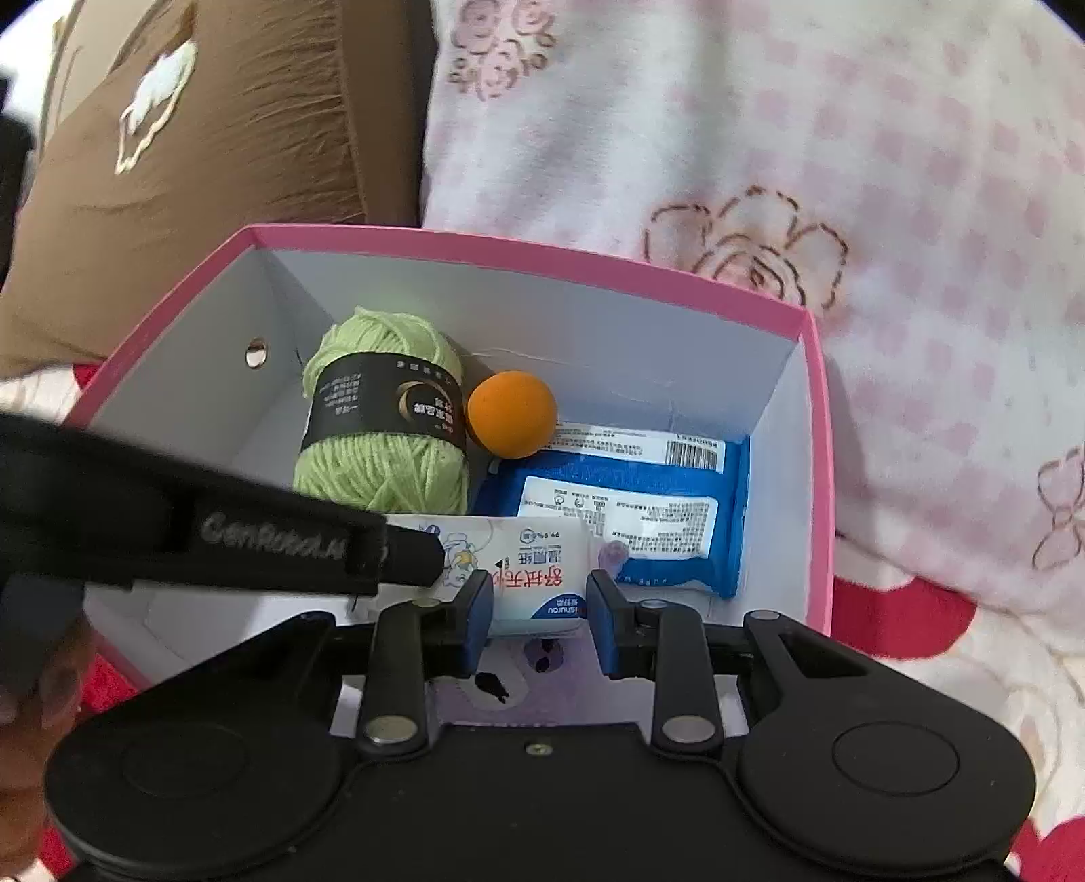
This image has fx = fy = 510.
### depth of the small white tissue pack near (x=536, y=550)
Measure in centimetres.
13.1

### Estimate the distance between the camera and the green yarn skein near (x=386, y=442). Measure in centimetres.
16.7

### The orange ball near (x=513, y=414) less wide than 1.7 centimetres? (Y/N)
N

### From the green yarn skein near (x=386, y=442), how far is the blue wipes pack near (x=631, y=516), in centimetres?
9.6

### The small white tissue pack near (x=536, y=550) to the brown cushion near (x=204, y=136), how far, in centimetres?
28.9

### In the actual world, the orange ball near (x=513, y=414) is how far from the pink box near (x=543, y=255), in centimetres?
6.2

